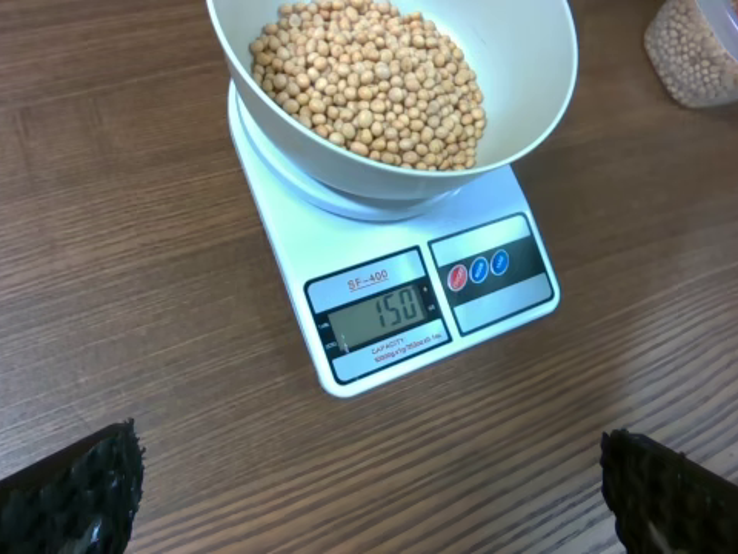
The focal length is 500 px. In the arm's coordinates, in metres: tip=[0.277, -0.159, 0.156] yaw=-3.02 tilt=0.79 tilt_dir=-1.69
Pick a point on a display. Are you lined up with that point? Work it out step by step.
Display: pixel (391, 310)
Spot straight below the gripper: (303, 443)
Gap right in the picture ≈ 0.040 m
Gap up in the picture ≈ 0.068 m
Picture right, in the arm's axes = (cos(yaw), sin(yaw)) = (cos(-3.02), sin(-3.02)) = (-0.993, -0.121)
Picture up, in the arm's axes = (-sin(yaw), cos(yaw)) = (0.121, -0.993)
Move = gap right × picture right + gap up × picture up = 0.040 × (-0.993, -0.121) + 0.068 × (0.121, -0.993) = (-0.031, -0.072) m
Goal = tip + move = (0.277, -0.159) + (-0.031, -0.072) = (0.246, -0.231) m
Distance to move = √((-0.031)² + (-0.072)²) = 0.078 m
Lined up (within 0.02 m)? 0.078 ≥ 0.02, so no
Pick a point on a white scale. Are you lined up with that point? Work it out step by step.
White scale: pixel (418, 276)
Spot straight below the gripper: (303, 443)
Gap right in the picture ≈ 0.056 m
Gap up in the picture ≈ 0.087 m
Picture right, in the arm's axes = (cos(yaw), sin(yaw)) = (cos(-3.02), sin(-3.02)) = (-0.993, -0.121)
Picture up, in the arm's axes = (-sin(yaw), cos(yaw)) = (0.121, -0.993)
Move = gap right × picture right + gap up × picture up = 0.056 × (-0.993, -0.121) + 0.087 × (0.121, -0.993) = (-0.045, -0.093) m
Goal = tip + move = (0.277, -0.159) + (-0.045, -0.093) = (0.232, -0.252) m
Distance to move = √((-0.045)² + (-0.093)²) = 0.103 m
Lined up (within 0.02 m)? 0.103 ≥ 0.02, so no
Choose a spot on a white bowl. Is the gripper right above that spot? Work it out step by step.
White bowl: pixel (514, 37)
Spot straight below the gripper: (303, 443)
Gap right in the picture ≈ 0.093 m
Gap up in the picture ≈ 0.205 m
Picture right, in the arm's axes = (cos(yaw), sin(yaw)) = (cos(-3.02), sin(-3.02)) = (-0.993, -0.121)
Picture up, in the arm's axes = (-sin(yaw), cos(yaw)) = (0.121, -0.993)
Move = gap right × picture right + gap up × picture up = 0.093 × (-0.993, -0.121) + 0.205 × (0.121, -0.993) = (-0.068, -0.215) m
Goal = tip + move = (0.277, -0.159) + (-0.068, -0.215) = (0.209, -0.374) m
Distance to move = √((-0.068)² + (-0.215)²) = 0.225 m
Lined up (within 0.02 m)? 0.225 ≥ 0.02, so no
